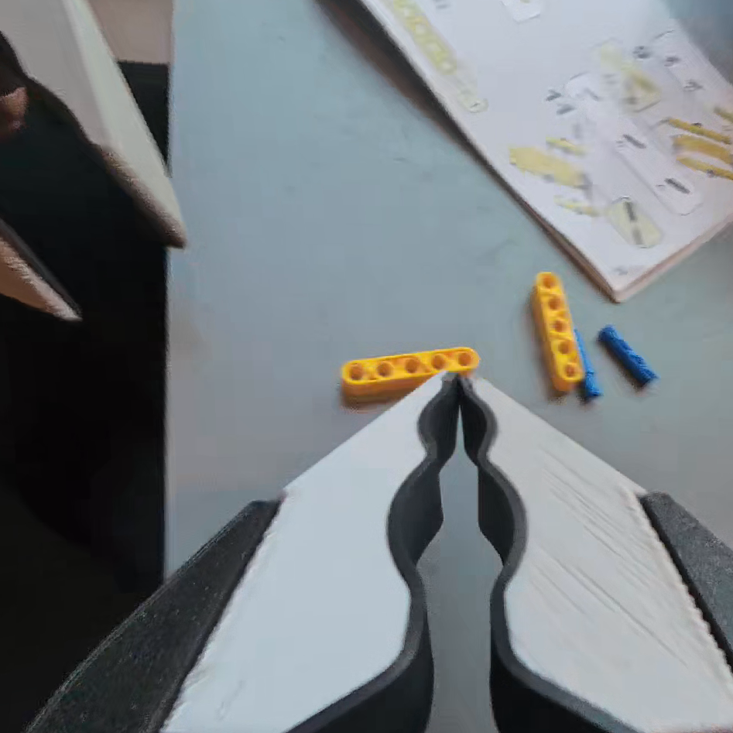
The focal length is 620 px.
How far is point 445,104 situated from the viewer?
235 millimetres

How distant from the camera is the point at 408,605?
75 millimetres

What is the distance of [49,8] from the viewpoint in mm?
167

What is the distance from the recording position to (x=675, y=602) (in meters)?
0.070

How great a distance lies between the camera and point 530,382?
0.622ft

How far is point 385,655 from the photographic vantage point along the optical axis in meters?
0.068

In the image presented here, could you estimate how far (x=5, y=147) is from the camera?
34.9cm

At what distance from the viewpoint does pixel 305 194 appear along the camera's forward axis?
21.7cm

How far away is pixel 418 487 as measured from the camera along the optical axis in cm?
9.8
